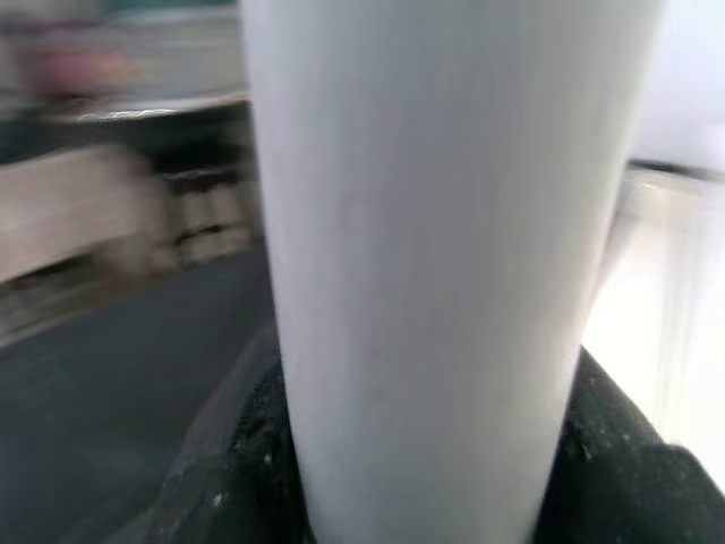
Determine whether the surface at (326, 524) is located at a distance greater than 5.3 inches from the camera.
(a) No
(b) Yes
a

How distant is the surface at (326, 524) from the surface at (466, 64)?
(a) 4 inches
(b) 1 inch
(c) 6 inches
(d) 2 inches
d

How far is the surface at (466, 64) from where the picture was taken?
2 inches

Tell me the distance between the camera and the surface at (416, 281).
2 inches

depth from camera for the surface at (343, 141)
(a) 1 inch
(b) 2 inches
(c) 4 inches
b

